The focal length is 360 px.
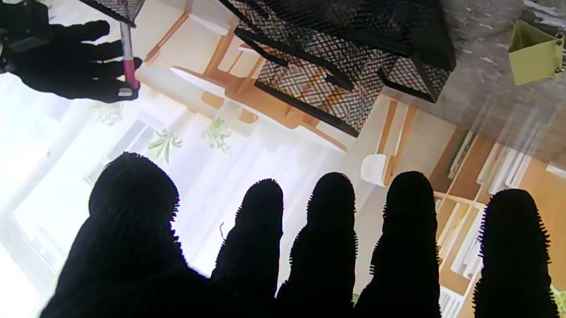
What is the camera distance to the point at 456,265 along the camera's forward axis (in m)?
0.471

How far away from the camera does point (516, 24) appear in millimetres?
201

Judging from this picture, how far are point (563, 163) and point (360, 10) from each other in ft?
1.215

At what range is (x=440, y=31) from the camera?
244mm

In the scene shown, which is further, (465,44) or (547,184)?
(547,184)

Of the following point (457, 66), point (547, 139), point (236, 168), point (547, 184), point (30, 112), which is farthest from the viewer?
point (30, 112)

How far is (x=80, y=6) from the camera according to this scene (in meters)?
0.878

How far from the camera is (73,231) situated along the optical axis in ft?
2.265

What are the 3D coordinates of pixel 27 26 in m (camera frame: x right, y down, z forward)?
(-0.242, -0.127, 0.363)

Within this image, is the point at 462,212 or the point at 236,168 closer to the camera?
the point at 462,212

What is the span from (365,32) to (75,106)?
0.742 m

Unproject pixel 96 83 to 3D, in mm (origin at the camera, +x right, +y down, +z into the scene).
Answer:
(-213, -88, 437)

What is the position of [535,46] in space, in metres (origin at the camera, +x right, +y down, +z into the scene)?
(0.144, -0.064, 0.192)

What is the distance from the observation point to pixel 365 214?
52.7 centimetres

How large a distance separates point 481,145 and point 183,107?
1.721 ft

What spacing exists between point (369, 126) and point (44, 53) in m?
0.426

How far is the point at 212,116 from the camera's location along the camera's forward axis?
2.200 ft

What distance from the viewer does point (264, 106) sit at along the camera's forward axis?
63.6 centimetres

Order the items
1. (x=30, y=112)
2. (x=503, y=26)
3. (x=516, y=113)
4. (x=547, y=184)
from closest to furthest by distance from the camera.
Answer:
(x=503, y=26)
(x=516, y=113)
(x=547, y=184)
(x=30, y=112)

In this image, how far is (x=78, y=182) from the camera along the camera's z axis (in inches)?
28.82

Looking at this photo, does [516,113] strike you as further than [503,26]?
Yes

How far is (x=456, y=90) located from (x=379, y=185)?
20.1cm

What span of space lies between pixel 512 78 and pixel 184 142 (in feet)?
1.753
